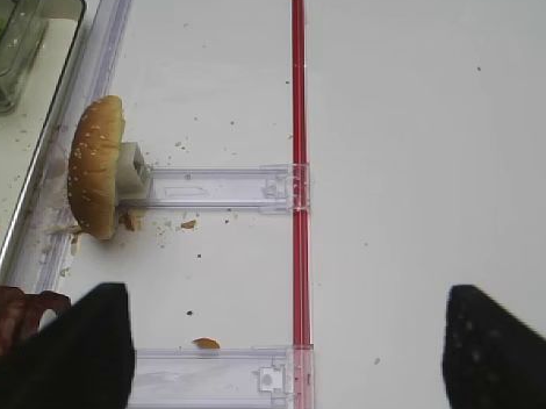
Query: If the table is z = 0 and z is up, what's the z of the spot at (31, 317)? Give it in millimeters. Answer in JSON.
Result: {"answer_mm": 57}
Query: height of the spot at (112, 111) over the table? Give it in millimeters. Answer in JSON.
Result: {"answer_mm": 80}
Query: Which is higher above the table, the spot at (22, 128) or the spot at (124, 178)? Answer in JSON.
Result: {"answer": "spot at (124, 178)"}
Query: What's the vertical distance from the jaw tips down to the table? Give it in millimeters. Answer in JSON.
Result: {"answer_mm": 223}
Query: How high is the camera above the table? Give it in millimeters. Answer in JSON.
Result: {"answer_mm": 339}
